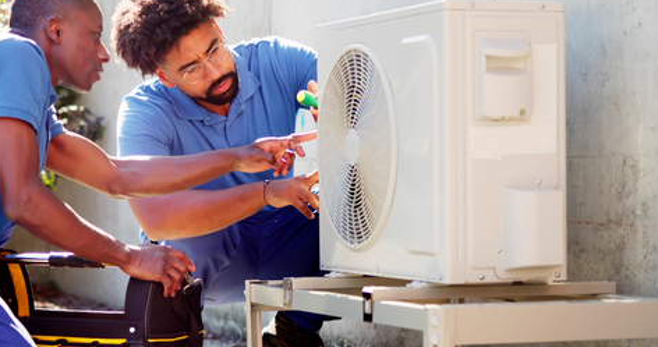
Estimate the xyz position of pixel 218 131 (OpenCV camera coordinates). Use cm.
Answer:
(-39, -15, 413)

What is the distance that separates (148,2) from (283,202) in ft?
2.75

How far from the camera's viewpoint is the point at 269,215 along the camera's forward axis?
420 cm

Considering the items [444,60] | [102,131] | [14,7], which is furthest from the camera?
[102,131]

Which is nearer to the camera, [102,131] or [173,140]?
[173,140]

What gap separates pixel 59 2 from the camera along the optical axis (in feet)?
11.7

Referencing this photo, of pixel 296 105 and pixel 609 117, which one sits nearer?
pixel 609 117

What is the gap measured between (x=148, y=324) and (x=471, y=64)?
46.4 inches

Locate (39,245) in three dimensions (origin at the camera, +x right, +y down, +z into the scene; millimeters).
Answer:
(-1916, 480, 7742)

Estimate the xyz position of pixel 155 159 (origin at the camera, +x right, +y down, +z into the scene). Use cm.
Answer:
(-57, -5, 387)

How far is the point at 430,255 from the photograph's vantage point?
297 cm

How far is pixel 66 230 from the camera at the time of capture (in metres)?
3.27

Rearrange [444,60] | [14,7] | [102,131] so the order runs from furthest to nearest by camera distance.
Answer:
[102,131]
[14,7]
[444,60]

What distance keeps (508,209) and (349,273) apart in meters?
0.67

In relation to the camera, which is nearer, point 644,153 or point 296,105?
point 644,153

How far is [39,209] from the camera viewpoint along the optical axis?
321 centimetres

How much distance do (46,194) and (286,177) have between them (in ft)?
3.10

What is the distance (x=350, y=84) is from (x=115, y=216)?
11.2ft

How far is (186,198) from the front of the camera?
12.4ft

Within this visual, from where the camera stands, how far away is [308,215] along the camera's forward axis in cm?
394

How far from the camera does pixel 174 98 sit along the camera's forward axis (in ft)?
13.5

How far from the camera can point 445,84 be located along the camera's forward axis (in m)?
2.87

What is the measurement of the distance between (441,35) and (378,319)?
0.73 meters
